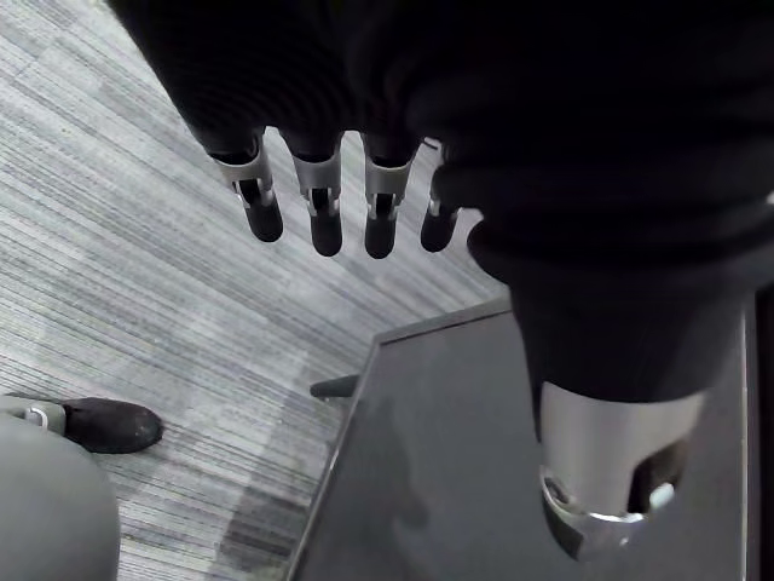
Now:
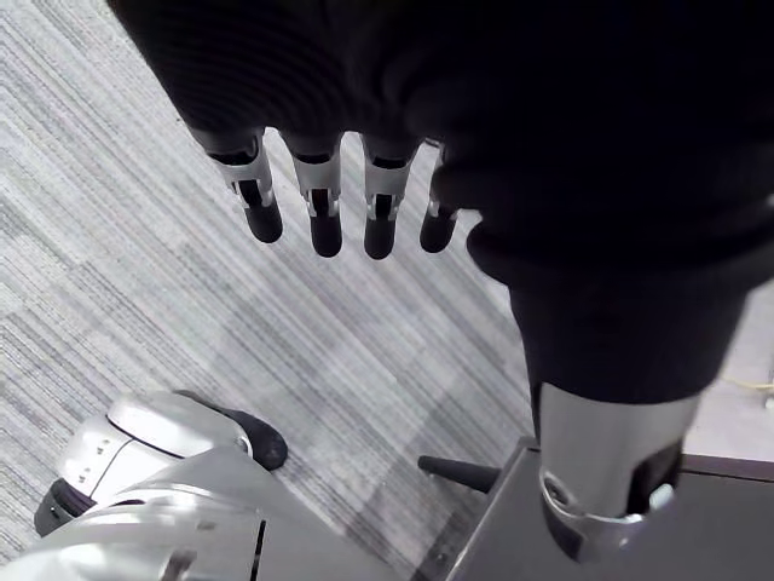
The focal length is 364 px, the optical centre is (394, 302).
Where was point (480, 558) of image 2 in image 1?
[349, 449]
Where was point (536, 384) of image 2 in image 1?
on the gripper
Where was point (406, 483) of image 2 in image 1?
[303, 414]
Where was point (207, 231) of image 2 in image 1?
out of view
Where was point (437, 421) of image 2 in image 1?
[321, 348]
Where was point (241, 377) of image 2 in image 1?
[76, 361]
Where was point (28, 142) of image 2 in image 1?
out of view
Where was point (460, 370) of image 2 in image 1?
[335, 297]
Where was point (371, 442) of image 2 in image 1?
[256, 387]
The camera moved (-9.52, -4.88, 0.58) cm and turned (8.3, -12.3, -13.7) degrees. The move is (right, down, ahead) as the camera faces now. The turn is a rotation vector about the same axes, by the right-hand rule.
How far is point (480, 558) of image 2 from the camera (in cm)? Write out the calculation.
Match in image 1: (349, 449)
Lens distortion: small
With the camera's turn undone = (349, 449) rotated by (-8.3, 12.3, 13.7) degrees = (384, 505)
Disparity in x = 384 - 480 = -96 px
Pixels from centre = 384 - 394 = -10 px
Depth = (focal length * move right - pixels from centre * move ahead) / disparity = (364 * (-9.52) - (-10) * 0.58) / (-96) = (-3465.28 - (-5.8)) / (-96) = -3459.48 / (-96) = 36.0 cm
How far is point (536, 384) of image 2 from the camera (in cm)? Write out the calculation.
Match in image 1: it moves with the camera, so can't triangulate
Estimated depth ~ 7.7 cm
